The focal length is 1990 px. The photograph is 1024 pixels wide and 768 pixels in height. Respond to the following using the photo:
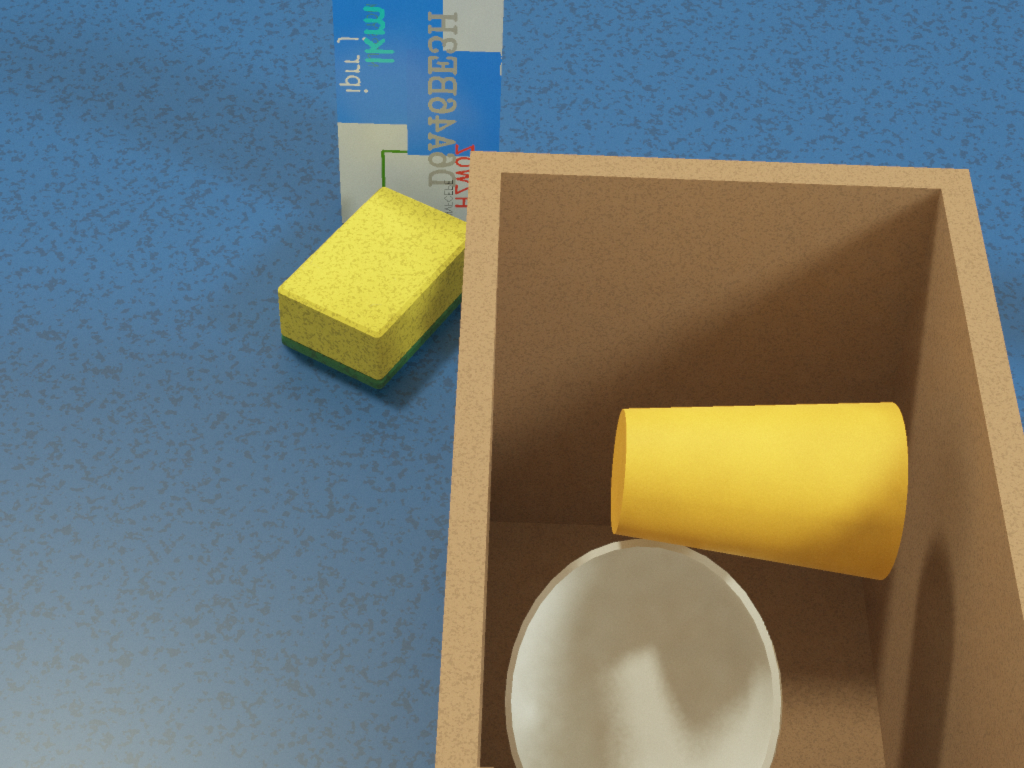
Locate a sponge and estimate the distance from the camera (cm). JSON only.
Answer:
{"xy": [375, 288], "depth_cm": 100.0}

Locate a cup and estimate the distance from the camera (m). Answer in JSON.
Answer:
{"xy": [767, 482], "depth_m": 0.722}

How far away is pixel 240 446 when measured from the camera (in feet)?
3.208

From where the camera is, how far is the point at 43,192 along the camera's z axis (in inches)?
43.41

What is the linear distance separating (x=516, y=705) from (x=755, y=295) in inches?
7.81

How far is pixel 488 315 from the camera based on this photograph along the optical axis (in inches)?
28.85

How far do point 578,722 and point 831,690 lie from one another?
15.0 centimetres

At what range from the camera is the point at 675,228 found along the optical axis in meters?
0.808

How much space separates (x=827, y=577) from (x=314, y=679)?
0.796 ft

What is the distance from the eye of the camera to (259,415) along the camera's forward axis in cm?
99.2

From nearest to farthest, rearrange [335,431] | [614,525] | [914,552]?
1. [614,525]
2. [914,552]
3. [335,431]

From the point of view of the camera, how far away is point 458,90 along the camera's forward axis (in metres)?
1.024

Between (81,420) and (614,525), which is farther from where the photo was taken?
(81,420)

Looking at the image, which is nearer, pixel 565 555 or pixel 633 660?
pixel 633 660

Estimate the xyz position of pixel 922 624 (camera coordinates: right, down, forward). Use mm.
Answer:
(164, 96, 795)

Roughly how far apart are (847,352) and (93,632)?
35.9cm

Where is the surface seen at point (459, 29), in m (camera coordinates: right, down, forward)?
(-0.026, -0.177, 0.996)

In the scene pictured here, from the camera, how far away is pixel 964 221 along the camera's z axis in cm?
77.6

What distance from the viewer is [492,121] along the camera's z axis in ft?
3.406
